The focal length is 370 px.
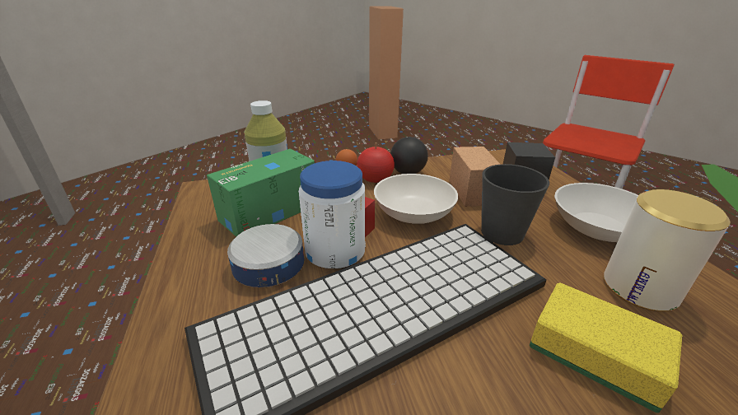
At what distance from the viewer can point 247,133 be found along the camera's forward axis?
55.9 centimetres

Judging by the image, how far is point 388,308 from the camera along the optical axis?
0.372 meters

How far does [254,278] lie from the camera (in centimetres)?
40.4

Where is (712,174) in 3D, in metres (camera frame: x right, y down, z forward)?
(0.175, -0.017, 0.188)

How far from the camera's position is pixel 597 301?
35.2 centimetres

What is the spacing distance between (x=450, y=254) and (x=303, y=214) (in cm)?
18.2

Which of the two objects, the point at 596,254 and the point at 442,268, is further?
the point at 596,254

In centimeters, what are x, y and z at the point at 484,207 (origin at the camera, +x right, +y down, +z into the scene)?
(15.0, -0.1, 48.0)

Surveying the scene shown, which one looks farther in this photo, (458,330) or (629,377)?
(458,330)

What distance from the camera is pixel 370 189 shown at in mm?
616

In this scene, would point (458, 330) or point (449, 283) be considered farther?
point (449, 283)

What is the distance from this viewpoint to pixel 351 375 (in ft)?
1.014

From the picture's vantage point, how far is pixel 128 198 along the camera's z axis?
2377 millimetres

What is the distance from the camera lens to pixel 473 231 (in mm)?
483

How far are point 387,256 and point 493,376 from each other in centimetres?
17.0

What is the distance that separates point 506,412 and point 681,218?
24.0 cm

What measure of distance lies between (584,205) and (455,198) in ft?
0.664
